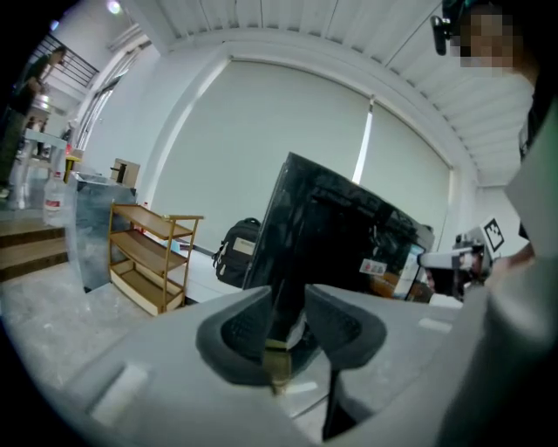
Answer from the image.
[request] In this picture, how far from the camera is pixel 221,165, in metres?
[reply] 1.008 metres
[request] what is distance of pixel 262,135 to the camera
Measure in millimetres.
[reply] 1015 millimetres
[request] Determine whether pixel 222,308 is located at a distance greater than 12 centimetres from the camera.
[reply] No
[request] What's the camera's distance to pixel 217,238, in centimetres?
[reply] 104.6 centimetres
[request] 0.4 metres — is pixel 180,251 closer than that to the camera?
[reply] No
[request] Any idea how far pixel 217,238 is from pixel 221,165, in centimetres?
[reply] 62.7 centimetres
